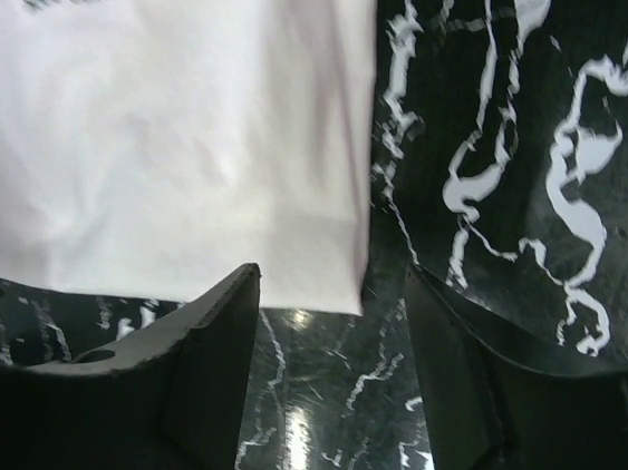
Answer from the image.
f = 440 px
Operator: If the jaws kept going straight ahead, would they pass within 1 in of the white cloth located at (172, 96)? Reply YES or NO.
Robot: NO.
Operator: Tool tip moves 2 in along its heading. Still short of the white cloth afterwards? Reply YES or NO.
Robot: YES.
